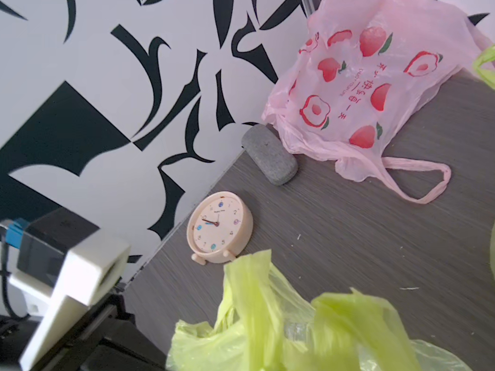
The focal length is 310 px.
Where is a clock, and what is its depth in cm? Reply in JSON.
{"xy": [219, 227], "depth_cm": 56.3}
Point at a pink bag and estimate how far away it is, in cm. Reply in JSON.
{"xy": [393, 40], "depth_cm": 55.7}
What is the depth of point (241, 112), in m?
0.708
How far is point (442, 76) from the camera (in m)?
0.508
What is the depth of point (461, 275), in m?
0.395
